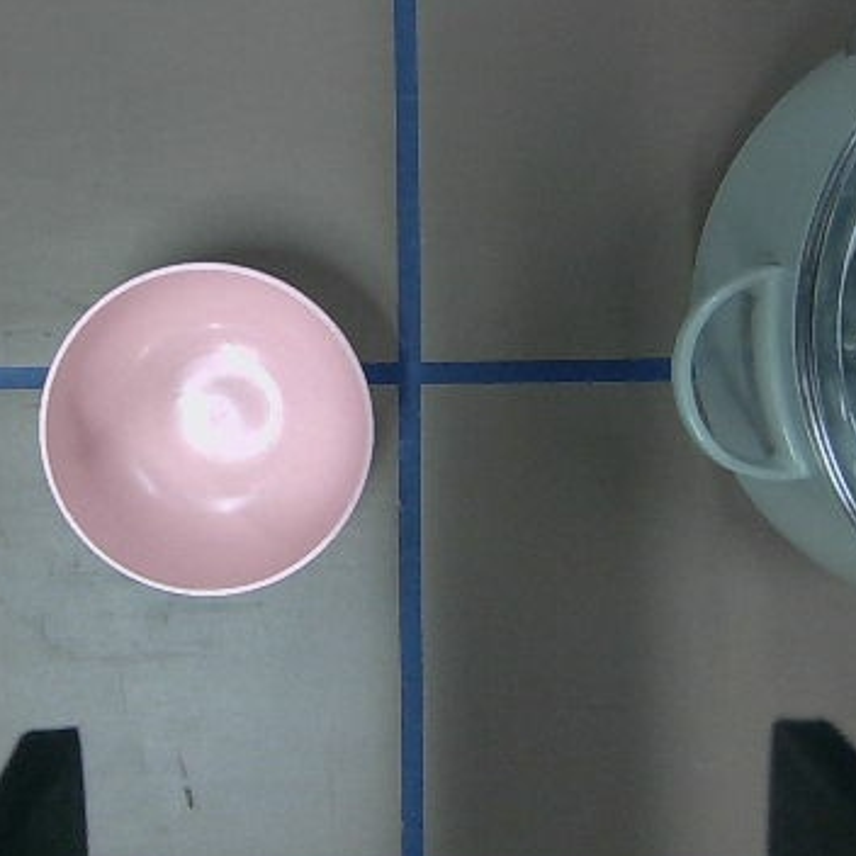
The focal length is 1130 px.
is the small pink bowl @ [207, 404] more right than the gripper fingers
no
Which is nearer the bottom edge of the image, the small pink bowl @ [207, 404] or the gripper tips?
the gripper tips
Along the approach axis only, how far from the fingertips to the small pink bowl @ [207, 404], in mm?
approximately 341 mm
